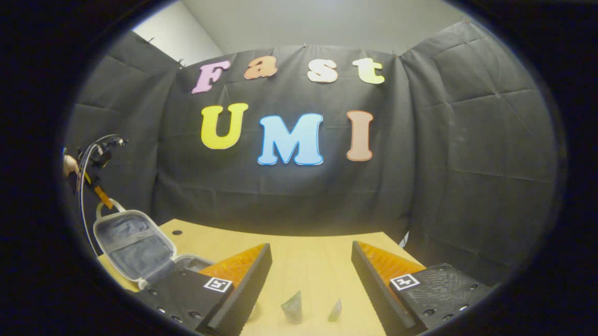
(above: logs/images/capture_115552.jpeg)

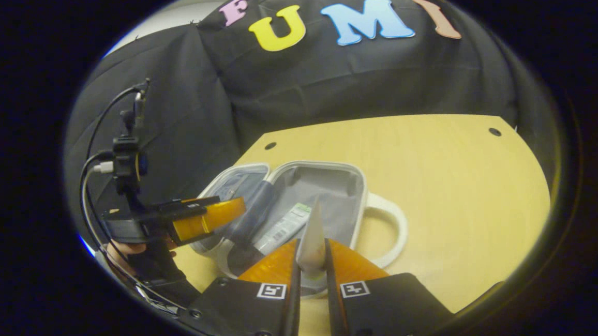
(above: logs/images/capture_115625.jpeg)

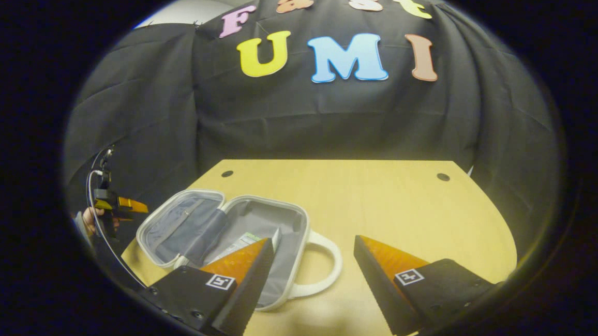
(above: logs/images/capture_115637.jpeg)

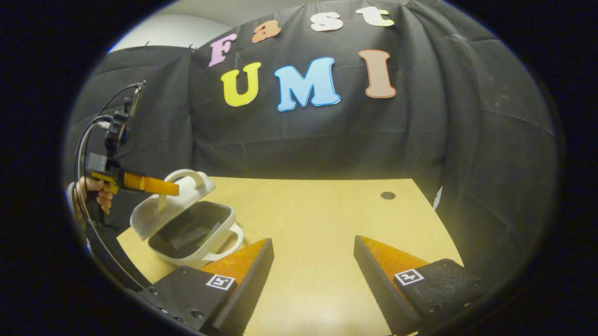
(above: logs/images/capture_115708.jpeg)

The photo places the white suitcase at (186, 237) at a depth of 38.8 centimetres.
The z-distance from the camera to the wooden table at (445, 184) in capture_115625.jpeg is 24.9 centimetres.
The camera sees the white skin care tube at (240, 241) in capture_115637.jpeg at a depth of 32.7 centimetres.
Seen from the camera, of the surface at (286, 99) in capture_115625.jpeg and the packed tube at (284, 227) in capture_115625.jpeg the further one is the surface at (286, 99) in capture_115625.jpeg.
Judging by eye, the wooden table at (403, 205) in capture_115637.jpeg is 37.6 centimetres from the camera.
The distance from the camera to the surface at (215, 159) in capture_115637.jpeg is 108.7 centimetres.
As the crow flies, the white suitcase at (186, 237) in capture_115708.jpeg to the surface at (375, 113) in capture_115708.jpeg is 94.3 centimetres.
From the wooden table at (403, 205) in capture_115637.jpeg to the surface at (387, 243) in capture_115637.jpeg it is 14.7 centimetres.
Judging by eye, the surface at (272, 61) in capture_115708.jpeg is 78.2 centimetres from the camera.
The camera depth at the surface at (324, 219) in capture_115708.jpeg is 47.4 centimetres.
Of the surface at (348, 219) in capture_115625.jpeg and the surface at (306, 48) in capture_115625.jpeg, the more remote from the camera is the surface at (306, 48) in capture_115625.jpeg.
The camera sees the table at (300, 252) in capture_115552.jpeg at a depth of 57.5 centimetres.
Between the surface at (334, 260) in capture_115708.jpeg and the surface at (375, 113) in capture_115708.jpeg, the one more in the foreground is the surface at (334, 260) in capture_115708.jpeg.
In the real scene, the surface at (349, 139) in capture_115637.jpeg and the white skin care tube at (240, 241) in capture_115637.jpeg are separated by 67.1 centimetres, point to point.
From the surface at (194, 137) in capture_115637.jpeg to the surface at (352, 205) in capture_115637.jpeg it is 111.4 centimetres.
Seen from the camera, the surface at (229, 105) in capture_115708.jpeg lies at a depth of 97.2 centimetres.
